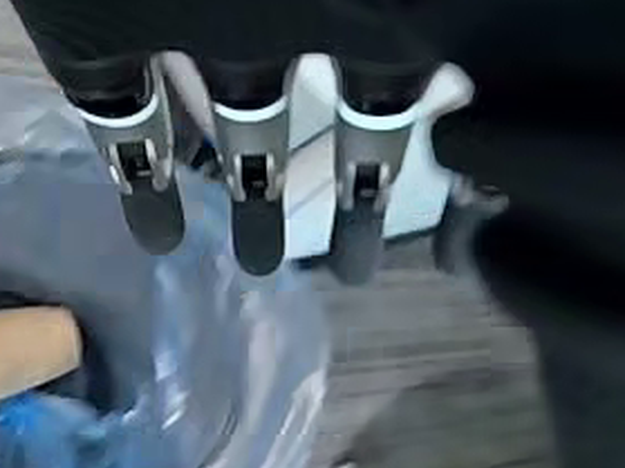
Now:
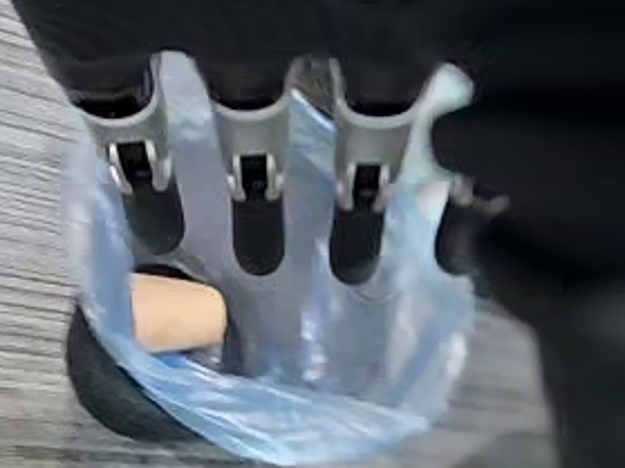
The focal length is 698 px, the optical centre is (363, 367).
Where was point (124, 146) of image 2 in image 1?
on the gripper
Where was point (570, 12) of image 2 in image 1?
on the gripper
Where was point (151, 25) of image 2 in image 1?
on the gripper
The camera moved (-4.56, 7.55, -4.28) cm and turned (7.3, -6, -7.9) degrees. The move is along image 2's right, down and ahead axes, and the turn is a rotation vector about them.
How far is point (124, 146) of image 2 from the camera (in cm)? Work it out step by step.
Same point in image 1: it moves with the camera, so can't triangulate
Depth by eye ≈ 15.0 cm
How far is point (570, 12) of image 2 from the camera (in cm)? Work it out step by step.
Same point in image 1: it moves with the camera, so can't triangulate
Depth by eye ≈ 5.3 cm
